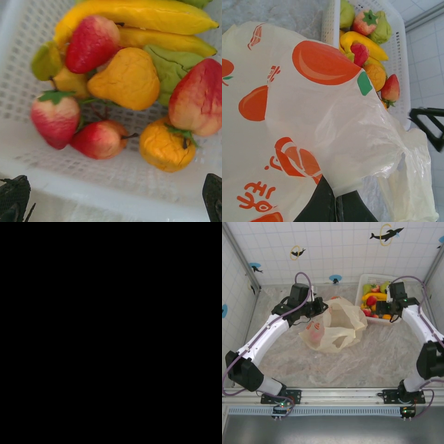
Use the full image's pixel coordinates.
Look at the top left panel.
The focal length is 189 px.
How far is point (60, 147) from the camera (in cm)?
22.1
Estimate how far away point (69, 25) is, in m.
0.22
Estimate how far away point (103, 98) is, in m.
0.22
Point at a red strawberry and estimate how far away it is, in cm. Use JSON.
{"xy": [55, 118], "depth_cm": 19.5}
